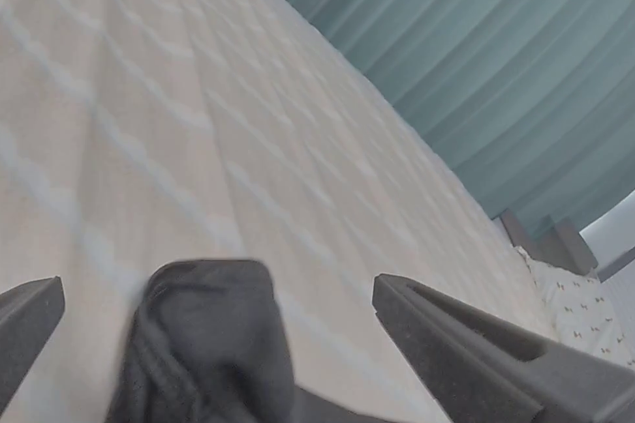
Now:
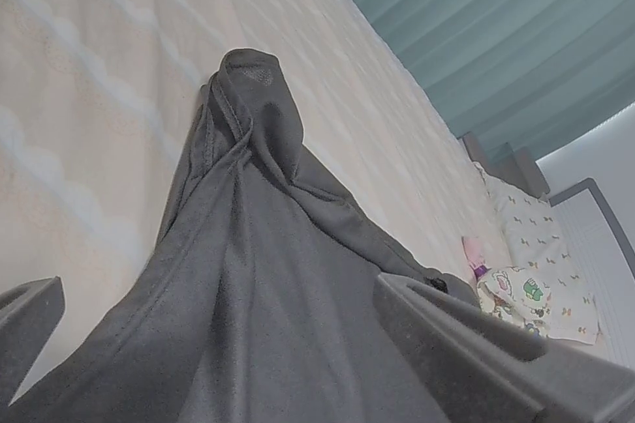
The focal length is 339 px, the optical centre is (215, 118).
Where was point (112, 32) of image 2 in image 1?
[1, 243]
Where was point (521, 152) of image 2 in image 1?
[563, 224]
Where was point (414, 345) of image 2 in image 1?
on the gripper
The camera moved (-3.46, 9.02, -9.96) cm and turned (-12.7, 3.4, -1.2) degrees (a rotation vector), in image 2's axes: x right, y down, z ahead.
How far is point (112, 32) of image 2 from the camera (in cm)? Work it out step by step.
In image 1: (1, 243)
Lens distortion: too large to triangulate
Estimated depth ≈ 24.2 cm
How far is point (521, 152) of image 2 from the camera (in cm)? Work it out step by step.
In image 1: (563, 224)
Lens distortion: too large to triangulate
Estimated depth ≈ 138.7 cm
